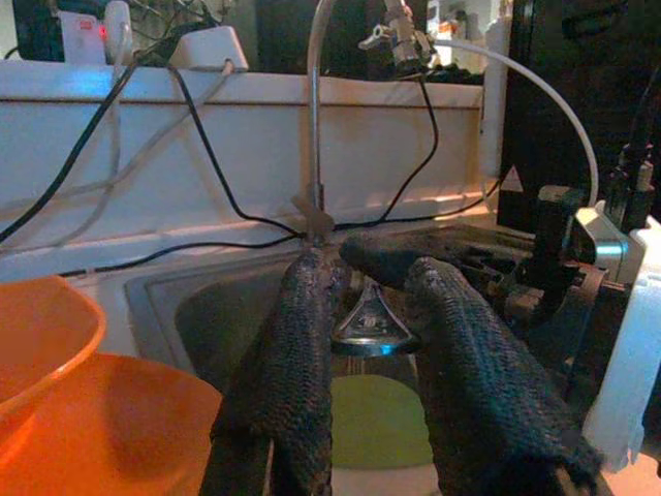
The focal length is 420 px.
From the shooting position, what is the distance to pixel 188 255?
0.56m

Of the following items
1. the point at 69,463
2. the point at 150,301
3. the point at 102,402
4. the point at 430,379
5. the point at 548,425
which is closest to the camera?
the point at 548,425

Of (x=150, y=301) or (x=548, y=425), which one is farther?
(x=150, y=301)

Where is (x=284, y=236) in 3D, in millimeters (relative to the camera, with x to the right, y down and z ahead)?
(-77, -18, 623)

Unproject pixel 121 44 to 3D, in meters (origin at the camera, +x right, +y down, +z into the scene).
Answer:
(-0.245, -0.232, 0.470)

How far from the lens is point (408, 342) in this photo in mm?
88

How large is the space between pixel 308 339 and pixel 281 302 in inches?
0.49

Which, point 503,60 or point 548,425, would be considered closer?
point 548,425

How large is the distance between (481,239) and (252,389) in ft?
2.07

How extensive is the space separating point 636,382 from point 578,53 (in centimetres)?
58.9

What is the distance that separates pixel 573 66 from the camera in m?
0.56

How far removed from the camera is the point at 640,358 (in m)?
0.10

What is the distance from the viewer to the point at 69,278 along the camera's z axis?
1.589ft

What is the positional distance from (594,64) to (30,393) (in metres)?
0.66

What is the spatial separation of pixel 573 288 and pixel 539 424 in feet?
0.26

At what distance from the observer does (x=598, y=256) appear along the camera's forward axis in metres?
0.14

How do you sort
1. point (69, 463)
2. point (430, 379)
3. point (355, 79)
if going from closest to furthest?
point (430, 379) → point (69, 463) → point (355, 79)

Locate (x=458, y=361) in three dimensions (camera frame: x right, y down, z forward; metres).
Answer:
(0.020, 0.018, 0.067)

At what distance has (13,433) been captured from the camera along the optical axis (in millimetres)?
218

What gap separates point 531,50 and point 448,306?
0.66 metres

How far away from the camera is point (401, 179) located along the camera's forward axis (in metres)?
0.74

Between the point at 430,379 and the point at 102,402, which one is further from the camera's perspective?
the point at 102,402

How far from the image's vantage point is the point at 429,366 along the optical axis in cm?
7.8
